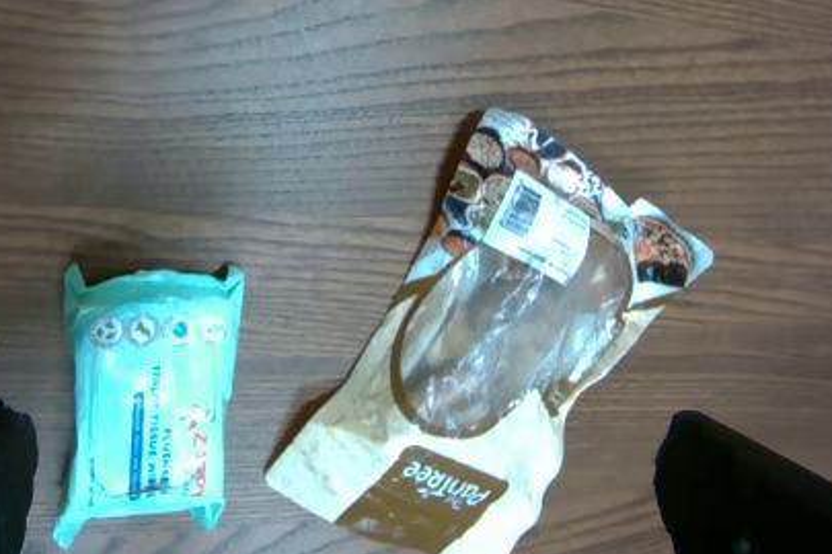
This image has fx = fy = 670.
(1) Given the tan PanTree snack bag at x=422, y=460, is the packet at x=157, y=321 left or right of it in the image?
Solution: left
(2) Which way does the tan PanTree snack bag at x=422, y=460 have to go in the picture to reach the packet? Up or down?
Solution: up
